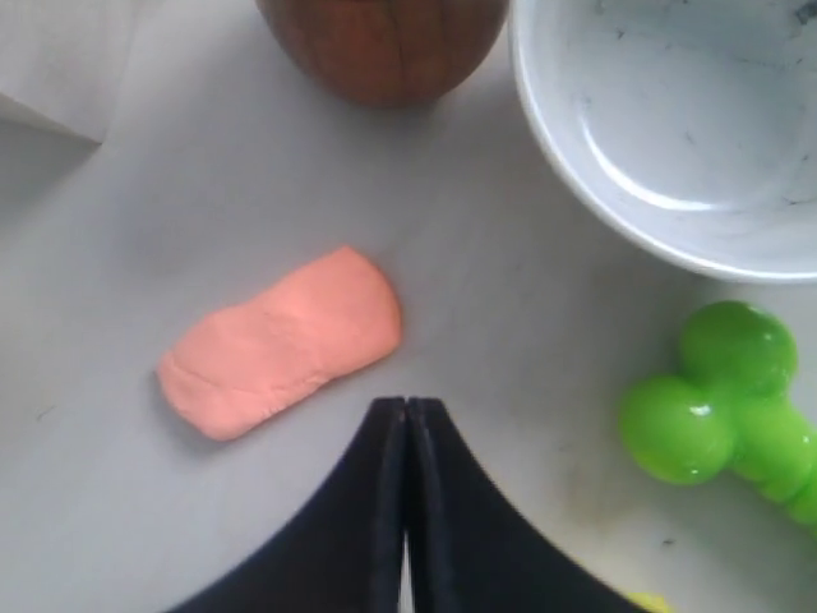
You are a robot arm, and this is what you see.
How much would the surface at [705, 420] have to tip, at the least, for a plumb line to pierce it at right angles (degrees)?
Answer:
19 degrees
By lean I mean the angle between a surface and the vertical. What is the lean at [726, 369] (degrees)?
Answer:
68 degrees
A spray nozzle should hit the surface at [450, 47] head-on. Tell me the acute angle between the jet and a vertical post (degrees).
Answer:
82 degrees
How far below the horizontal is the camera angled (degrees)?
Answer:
88 degrees
